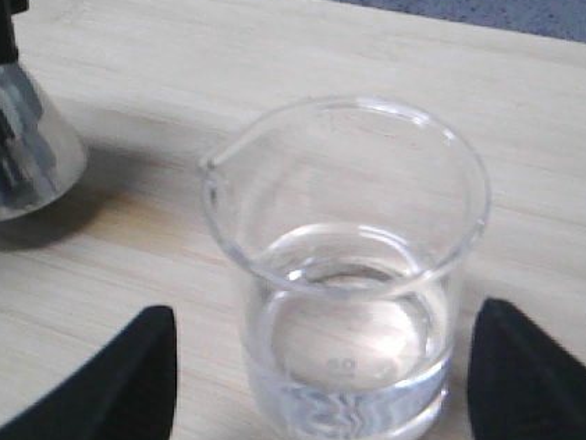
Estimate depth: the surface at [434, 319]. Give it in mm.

~133 millimetres.

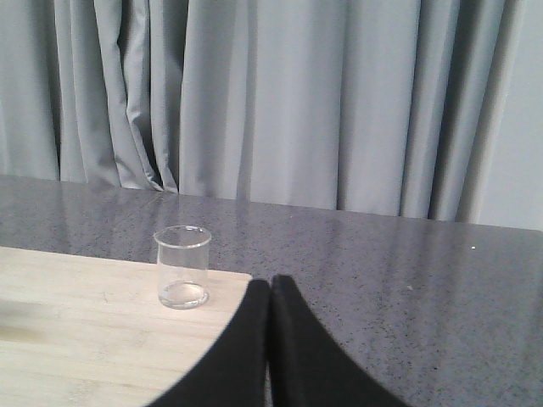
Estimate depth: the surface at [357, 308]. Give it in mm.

~426 millimetres.

